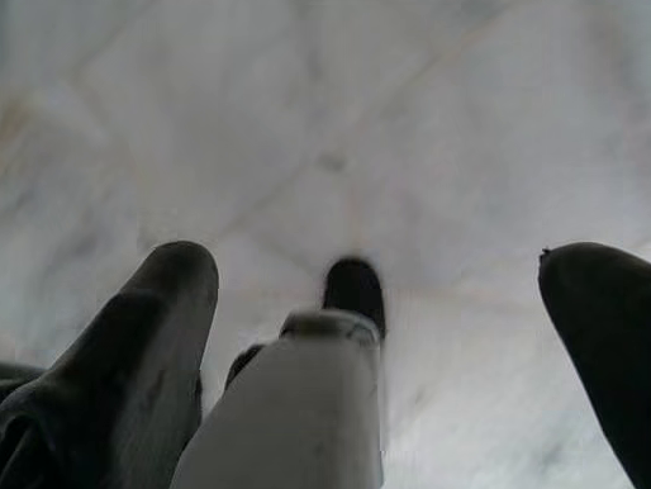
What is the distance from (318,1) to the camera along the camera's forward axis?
1.973 feet

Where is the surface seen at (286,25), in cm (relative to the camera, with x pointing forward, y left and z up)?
(60.9, 4.8, 26.7)

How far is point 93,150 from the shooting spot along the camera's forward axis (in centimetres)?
65.3

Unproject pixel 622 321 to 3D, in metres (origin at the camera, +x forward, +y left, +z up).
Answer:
(0.081, -0.045, -0.012)

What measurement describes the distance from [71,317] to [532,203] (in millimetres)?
592

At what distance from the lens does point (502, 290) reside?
59.0 cm

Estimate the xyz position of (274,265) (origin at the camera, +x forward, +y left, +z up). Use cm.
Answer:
(62.5, 6.4, -2.4)

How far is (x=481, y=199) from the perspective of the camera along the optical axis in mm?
588

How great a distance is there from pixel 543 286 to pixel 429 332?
0.513 metres

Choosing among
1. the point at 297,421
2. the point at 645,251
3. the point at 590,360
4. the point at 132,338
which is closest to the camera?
the point at 132,338

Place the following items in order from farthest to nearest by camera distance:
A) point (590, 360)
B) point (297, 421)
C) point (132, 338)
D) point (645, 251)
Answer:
point (645, 251) > point (297, 421) > point (590, 360) > point (132, 338)

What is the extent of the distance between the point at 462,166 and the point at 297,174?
19.3 centimetres

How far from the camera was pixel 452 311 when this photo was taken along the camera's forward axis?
0.599 m

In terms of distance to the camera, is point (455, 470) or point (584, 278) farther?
point (455, 470)

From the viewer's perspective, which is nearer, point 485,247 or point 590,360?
point 590,360

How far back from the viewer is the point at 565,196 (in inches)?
22.68

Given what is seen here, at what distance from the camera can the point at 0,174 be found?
676 millimetres

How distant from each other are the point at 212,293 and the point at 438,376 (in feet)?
1.778

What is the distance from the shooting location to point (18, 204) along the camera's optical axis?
0.672m

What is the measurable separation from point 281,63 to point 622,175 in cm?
40.4

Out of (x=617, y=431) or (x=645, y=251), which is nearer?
(x=617, y=431)

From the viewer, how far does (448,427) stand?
1.985 ft

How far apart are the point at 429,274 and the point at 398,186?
10.7 centimetres
